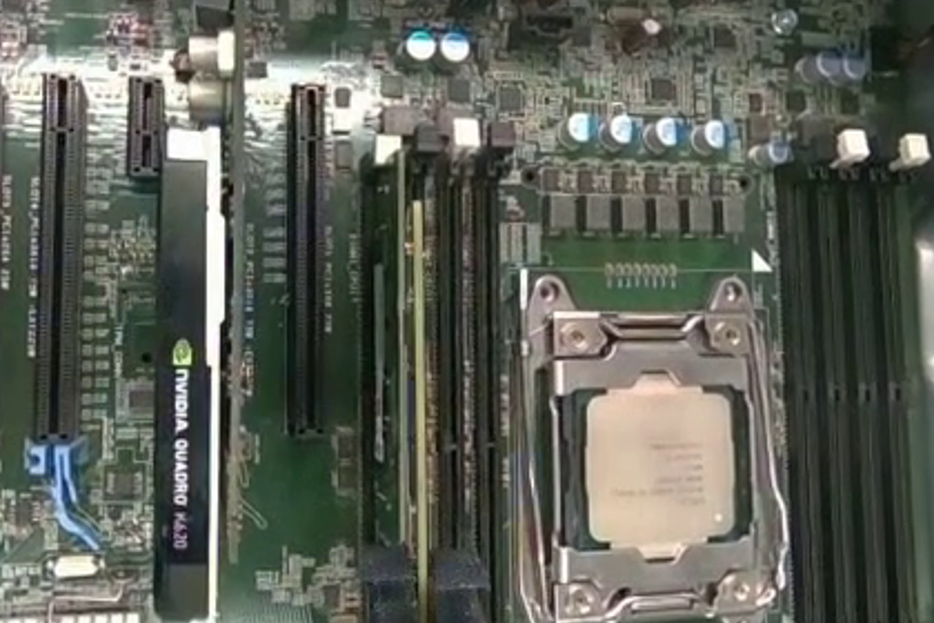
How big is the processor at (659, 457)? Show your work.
Real size ≈ 4.8 cm
Endpoints: (659, 374), (659, 555)
Size in the image = 555 − 374 = 181 px
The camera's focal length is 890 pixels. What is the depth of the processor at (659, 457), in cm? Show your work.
Depth = focal length × real size / size in the image = 890 × 4.8 / 181 = 23.6 cm
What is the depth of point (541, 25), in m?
0.24
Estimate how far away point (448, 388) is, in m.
0.23
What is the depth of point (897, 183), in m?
0.26
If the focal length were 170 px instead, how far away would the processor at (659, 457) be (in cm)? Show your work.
Depth = focal length × real size / size in the image = 170 × 4.8 / 181 = 4.5 cm
